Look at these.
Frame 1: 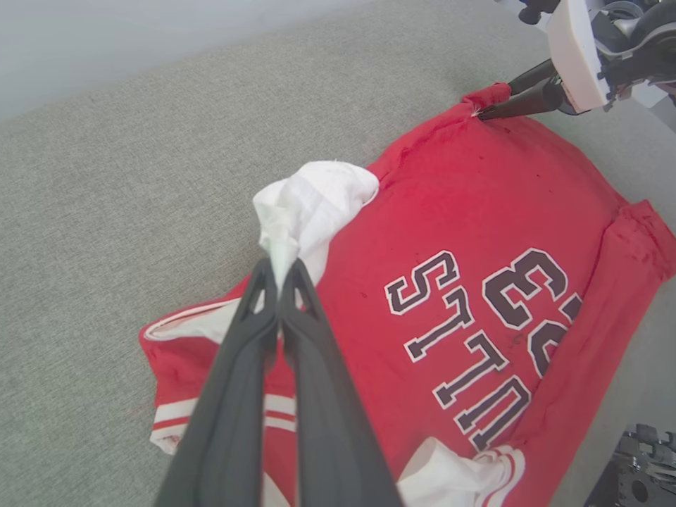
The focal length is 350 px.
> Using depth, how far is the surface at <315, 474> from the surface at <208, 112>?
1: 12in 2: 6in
1
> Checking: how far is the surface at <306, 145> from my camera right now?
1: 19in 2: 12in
2
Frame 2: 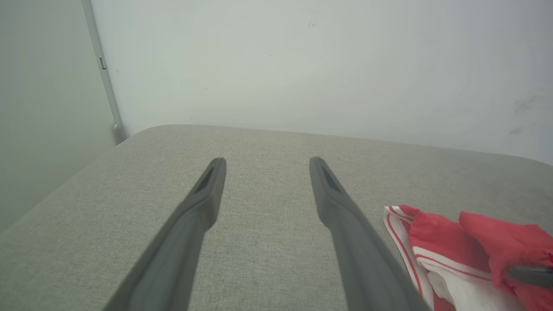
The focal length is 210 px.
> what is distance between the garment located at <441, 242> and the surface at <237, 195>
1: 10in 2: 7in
1
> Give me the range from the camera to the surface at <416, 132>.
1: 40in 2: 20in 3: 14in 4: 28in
4
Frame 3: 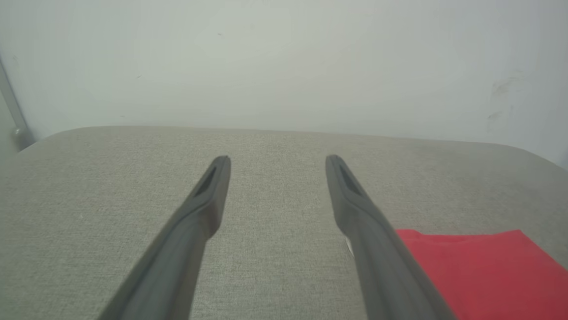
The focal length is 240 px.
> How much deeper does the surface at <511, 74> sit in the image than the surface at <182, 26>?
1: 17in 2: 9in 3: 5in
3
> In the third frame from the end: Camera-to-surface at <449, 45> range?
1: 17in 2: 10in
1
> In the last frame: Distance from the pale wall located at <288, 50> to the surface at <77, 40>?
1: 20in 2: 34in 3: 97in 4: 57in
1
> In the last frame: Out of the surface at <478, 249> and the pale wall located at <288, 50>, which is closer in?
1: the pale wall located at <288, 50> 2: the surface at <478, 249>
2
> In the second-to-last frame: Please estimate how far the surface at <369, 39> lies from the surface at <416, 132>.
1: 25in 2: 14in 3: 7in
2
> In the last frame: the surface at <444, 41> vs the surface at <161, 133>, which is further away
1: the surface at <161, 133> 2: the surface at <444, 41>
2
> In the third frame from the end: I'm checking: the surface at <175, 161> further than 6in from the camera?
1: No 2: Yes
2
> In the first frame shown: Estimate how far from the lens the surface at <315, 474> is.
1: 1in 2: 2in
2
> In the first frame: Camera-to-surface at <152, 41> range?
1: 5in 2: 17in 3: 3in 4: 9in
2
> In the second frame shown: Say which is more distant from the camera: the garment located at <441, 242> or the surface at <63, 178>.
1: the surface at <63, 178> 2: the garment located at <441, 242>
1
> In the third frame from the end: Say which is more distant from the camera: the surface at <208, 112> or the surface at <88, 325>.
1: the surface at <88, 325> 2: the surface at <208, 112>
2
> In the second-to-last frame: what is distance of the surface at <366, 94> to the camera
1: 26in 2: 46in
1
